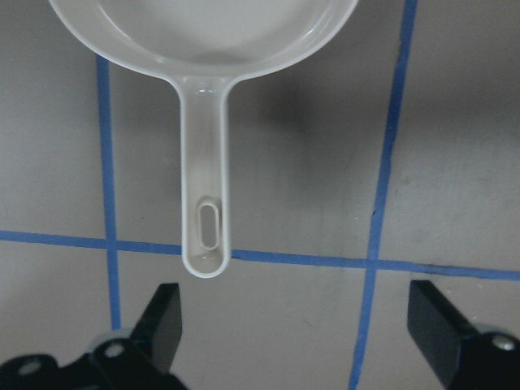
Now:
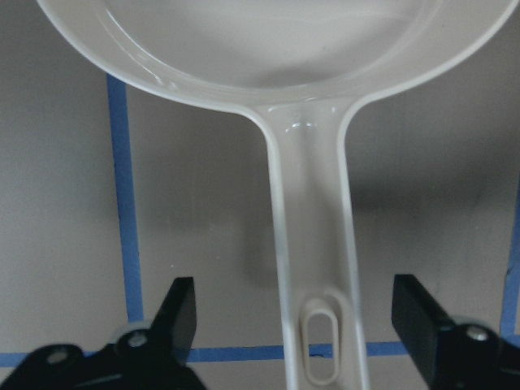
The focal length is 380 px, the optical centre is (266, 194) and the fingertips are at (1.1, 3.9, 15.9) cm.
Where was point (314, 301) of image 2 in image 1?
[206, 199]
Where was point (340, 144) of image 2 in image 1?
[221, 108]
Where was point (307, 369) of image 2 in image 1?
[199, 238]
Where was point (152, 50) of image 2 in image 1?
[126, 31]
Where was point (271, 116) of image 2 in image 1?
[184, 84]
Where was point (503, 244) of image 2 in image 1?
[370, 193]
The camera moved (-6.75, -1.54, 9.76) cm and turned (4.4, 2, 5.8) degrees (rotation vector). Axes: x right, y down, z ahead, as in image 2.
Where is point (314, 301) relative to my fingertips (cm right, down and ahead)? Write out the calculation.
In image 1: (206, 199)
Lens distortion: small
With the camera's turn undone = (206, 199) rotated by (-4.4, -2, -5.8) degrees = (194, 235)
Shift in x = 194 − 314 = -120 px
Pixels from centre = 194 − 266 = -72 px
Depth = (focal length × move right − pixels from centre × move ahead) ÷ shift = (380 × (-6.75) − (-72) × 9.76) ÷ (-120) = (-2565 − (-702.72)) ÷ (-120) = -1862.28 ÷ (-120) = 15.5 cm
Right of the camera = (x − centre x) × depth ÷ focal length = (314 − 266) × 15.5 ÷ 380 = 2.0 cm
Down from the camera = (y − centre y) × depth ÷ focal length = (301 − 194) × 15.5 ÷ 380 = 4.4 cm
From the fingertips = (right, down, depth) − fingertips = (2.0, 4.4, 15.5) − (1.1, 3.9, 15.9) = (0.9, 0.5, -0.4) cm
Between the fingers? yes
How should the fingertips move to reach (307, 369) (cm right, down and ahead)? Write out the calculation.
In image 1: (199, 238)
Lens distortion: small
With the camera's turn undone = (199, 238) rotated by (-4.4, -2, -5.8) degrees = (191, 276)
Shift in x = 191 − 307 = -116 px
Pixels from centre = 191 − 266 = -75 px
Depth = (focal length × move right − pixels from centre × move ahead) ÷ shift = (380 × (-6.75) − (-75) × 9.76) ÷ (-116) = (-2565 − (-732)) ÷ (-116) = -1833 ÷ (-116) = 15.8 cm
Right of the camera = (x − centre x) × depth ÷ focal length = (307 − 266) × 15.8 ÷ 380 = 1.7 cm
Down from the camera = (y − centre y) × depth ÷ focal length = (369 − 194) × 15.8 ÷ 380 = 7.3 cm
From the fingertips = (right, down, depth) − fingertips = (1.7, 7.3, 15.8) − (1.1, 3.9, 15.9) = (0.6, 3.4, -0.1) cm
Between the fingers? no
